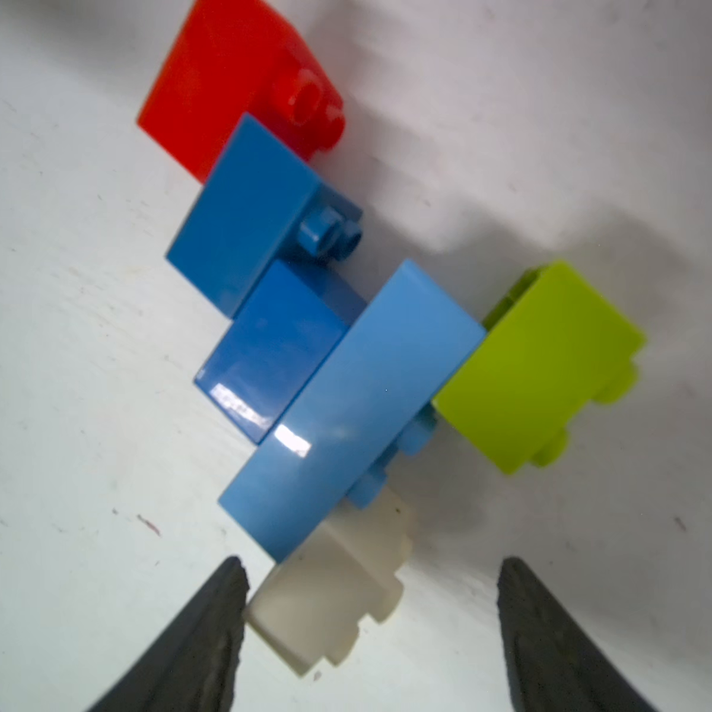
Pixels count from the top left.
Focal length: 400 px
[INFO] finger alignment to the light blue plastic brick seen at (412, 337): Right by 0.009 m and up by 0.057 m.
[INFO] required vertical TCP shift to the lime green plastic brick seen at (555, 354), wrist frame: Up by 0.056 m.
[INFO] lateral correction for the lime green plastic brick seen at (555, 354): Right.
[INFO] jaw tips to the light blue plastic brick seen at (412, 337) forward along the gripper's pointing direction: 0.006 m.
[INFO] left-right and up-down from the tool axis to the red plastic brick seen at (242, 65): Left by 0.025 m and up by 0.100 m.
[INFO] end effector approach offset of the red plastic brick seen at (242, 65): 0.032 m.
